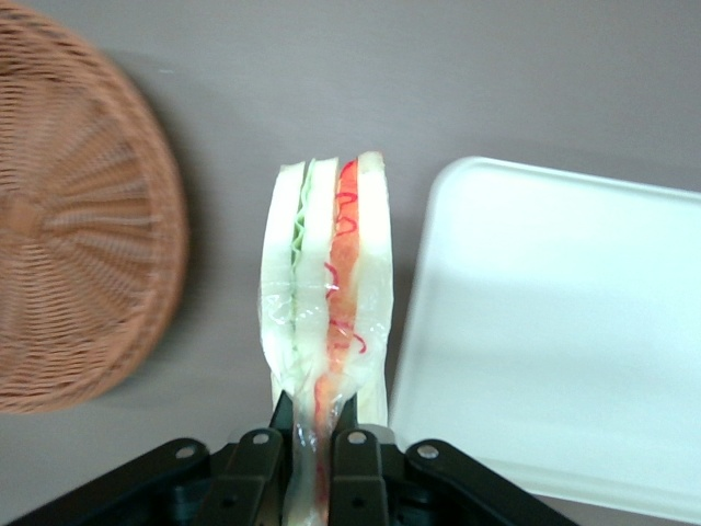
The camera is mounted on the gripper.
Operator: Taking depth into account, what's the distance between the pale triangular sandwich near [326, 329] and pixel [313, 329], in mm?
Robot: 4 mm
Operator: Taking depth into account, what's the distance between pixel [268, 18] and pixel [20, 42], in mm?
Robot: 167 mm
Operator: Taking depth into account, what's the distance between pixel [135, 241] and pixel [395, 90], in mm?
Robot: 233 mm
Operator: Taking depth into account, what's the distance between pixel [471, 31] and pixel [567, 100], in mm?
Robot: 87 mm
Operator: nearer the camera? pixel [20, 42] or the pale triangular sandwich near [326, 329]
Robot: the pale triangular sandwich near [326, 329]
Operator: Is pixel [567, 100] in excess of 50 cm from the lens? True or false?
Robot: false
